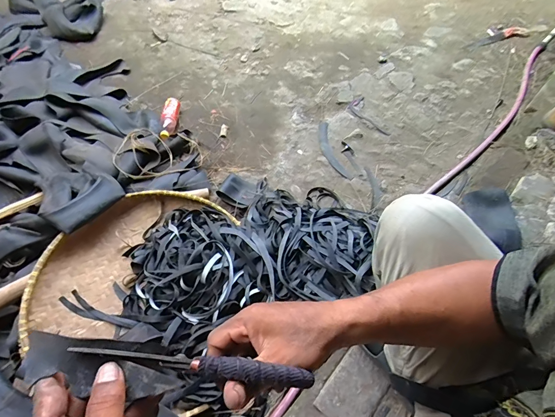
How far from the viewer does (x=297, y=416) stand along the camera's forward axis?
2.232 ft

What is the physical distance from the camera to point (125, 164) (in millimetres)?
1023

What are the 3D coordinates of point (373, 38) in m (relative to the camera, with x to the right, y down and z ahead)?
(0.418, -0.740, 1.436)

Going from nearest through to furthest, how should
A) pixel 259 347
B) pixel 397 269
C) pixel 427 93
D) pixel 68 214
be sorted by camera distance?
pixel 259 347, pixel 397 269, pixel 68 214, pixel 427 93

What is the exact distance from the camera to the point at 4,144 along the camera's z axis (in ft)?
3.045

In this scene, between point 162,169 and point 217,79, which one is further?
point 217,79

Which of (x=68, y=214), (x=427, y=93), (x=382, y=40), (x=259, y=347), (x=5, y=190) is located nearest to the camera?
(x=259, y=347)

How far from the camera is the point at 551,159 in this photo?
1.078 m

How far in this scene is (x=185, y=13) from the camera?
1.466 m

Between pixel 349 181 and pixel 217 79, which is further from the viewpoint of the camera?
pixel 217 79

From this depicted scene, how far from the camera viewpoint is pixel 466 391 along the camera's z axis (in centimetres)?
40.8

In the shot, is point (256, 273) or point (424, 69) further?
point (424, 69)

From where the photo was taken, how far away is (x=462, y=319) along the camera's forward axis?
0.334m

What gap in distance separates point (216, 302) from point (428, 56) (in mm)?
1340

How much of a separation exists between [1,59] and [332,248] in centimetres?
133.5

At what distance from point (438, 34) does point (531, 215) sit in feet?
3.193

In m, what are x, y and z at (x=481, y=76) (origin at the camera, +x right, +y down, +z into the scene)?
(0.866, -0.561, 1.400)

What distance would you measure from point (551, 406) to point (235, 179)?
0.891m

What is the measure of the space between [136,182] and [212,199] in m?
0.240

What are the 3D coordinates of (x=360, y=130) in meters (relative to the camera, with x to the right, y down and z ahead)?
(0.295, -0.275, 1.169)

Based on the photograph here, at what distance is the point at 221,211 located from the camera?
36.79 inches

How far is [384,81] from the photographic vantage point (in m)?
1.302

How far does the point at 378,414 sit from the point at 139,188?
2.883ft
